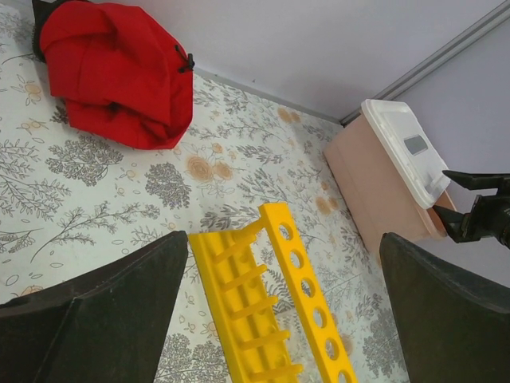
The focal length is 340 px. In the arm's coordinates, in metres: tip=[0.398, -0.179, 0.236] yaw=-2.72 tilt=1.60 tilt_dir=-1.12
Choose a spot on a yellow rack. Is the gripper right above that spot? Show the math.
Yellow rack: pixel (253, 338)
Spot straight below the gripper: (88, 356)
Error right in the image ≈ 0.154 m
Error up in the image ≈ 0.050 m
Image right, in the arm's axes = (cos(yaw), sin(yaw)) = (cos(-2.72), sin(-2.72)) = (-0.912, -0.409)
Image up, in the arm's axes = (-sin(yaw), cos(yaw)) = (0.409, -0.912)
Move = error right × image right + error up × image up = 0.154 × (-0.912, -0.409) + 0.050 × (0.409, -0.912) = (-0.120, -0.109) m
Target = tip + move = (0.398, -0.179) + (-0.120, -0.109) = (0.278, -0.288) m
Length of the move = √((-0.120)² + (-0.109)²) = 0.162 m
Lined up (within 0.02 m)? 0.162 ≥ 0.02, so no
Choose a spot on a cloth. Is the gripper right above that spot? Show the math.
Cloth: pixel (119, 67)
Spot straight below the gripper: (88, 356)
Error right in the image ≈ -0.092 m (measured parallel to the ground, though from here the point appears right of the landing spot)
Error up in the image ≈ 0.257 m
Image right, in the arm's axes = (cos(yaw), sin(yaw)) = (cos(-2.72), sin(-2.72)) = (-0.912, -0.409)
Image up, in the arm's axes = (-sin(yaw), cos(yaw)) = (0.409, -0.912)
Move = error right × image right + error up × image up = -0.092 × (-0.912, -0.409) + 0.257 × (0.409, -0.912) = (0.189, -0.197) m
Target = tip + move = (0.398, -0.179) + (0.189, -0.197) = (0.587, -0.376) m
Length of the move = √(0.189² + (-0.197)²) = 0.273 m
Lined up (within 0.02 m)? 0.273 ≥ 0.02, so no
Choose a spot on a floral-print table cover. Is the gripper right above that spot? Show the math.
Floral-print table cover: pixel (65, 199)
Spot straight below the gripper: (88, 356)
Error right in the image ≈ -0.070 m
Error up in the image ≈ 0.121 m
Image right, in the arm's axes = (cos(yaw), sin(yaw)) = (cos(-2.72), sin(-2.72)) = (-0.912, -0.409)
Image up, in the arm's axes = (-sin(yaw), cos(yaw)) = (0.409, -0.912)
Move = error right × image right + error up × image up = -0.070 × (-0.912, -0.409) + 0.121 × (0.409, -0.912) = (0.113, -0.082) m
Target = tip + move = (0.398, -0.179) + (0.113, -0.082) = (0.511, -0.261) m
Length of the move = √(0.113² + (-0.082)²) = 0.140 m
Lined up (within 0.02 m)? 0.140 ≥ 0.02, so no
